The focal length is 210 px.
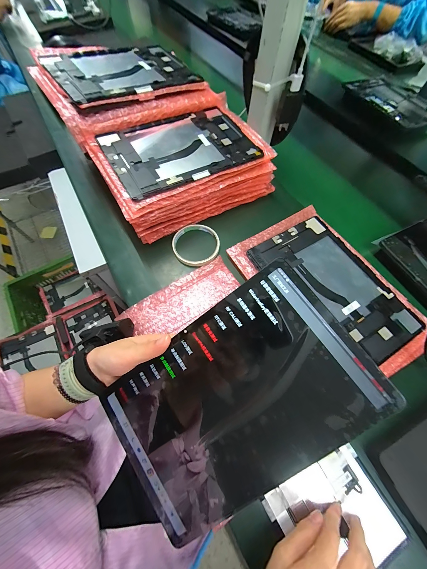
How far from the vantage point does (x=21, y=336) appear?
2.415 ft

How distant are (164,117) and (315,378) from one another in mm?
481

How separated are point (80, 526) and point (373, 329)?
1.399 ft

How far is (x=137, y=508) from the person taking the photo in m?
0.34

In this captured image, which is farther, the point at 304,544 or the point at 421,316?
the point at 421,316

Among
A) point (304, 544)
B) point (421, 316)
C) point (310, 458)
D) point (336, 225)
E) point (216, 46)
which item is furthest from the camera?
point (216, 46)

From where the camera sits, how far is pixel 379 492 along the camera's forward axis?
0.25 meters

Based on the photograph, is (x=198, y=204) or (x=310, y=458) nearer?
(x=310, y=458)

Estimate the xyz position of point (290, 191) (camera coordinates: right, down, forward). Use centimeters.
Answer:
(16.3, -19.6, 45.2)

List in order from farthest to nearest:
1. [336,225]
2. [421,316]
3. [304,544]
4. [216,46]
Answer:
[216,46]
[336,225]
[421,316]
[304,544]

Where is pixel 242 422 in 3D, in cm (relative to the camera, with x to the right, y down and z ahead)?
(2.8, 13.2, 20.6)

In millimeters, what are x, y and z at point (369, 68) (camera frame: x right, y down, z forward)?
(584, -811, 803)

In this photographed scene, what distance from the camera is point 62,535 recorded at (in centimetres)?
19.8

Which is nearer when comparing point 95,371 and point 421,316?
point 95,371

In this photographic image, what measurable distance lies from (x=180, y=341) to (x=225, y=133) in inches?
15.38

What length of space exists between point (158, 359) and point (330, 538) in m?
0.24

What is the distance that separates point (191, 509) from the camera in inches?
8.12

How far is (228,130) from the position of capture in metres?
0.41

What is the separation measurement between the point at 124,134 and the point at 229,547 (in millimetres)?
1263

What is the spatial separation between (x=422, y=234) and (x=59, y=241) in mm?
1532

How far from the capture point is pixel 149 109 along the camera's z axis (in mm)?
384

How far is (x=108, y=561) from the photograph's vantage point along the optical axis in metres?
0.29

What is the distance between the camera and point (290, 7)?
28.0 cm
